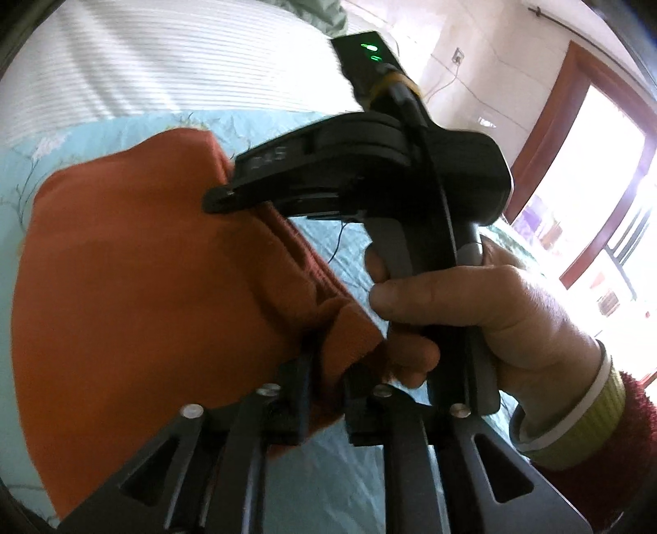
Point (328, 114) and point (475, 146): distance (meters)? It's about 0.536 meters.
Checking: how far is point (444, 73) from my camera right now (meters)? Roughly 0.832 meters.
please estimate depth for point (328, 114)
[meters] It's 0.496 meters away.
